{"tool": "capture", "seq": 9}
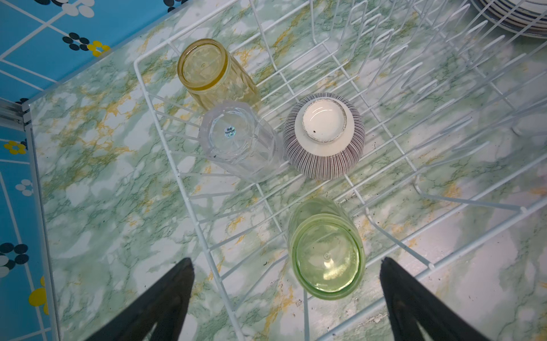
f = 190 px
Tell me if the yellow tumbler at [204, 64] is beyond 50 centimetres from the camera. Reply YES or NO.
NO
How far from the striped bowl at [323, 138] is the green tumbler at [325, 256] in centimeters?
approx. 11.3 centimetres
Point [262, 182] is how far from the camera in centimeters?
approx. 30.0 centimetres
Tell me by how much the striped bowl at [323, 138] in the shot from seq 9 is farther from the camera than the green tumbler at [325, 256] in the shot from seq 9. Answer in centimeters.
approx. 5.5 centimetres
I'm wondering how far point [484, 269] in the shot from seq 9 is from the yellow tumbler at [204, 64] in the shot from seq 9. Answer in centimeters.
approx. 41.0 centimetres
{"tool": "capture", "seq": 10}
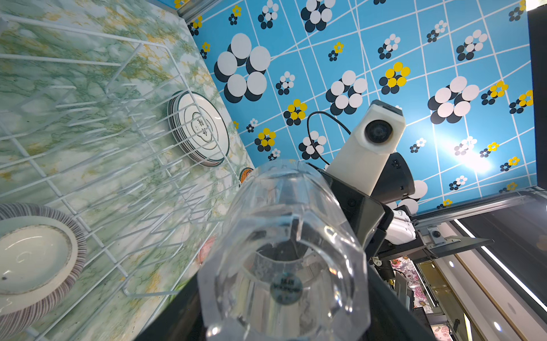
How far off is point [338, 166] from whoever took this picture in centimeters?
approx. 20.0 centimetres
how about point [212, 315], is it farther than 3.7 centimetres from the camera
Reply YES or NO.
YES
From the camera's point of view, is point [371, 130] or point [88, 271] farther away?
point [88, 271]
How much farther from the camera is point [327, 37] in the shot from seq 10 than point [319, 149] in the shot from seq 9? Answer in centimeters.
42.1 centimetres
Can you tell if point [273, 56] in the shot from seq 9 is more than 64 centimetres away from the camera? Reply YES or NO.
NO
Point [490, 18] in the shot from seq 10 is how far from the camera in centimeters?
approx. 55.9 centimetres
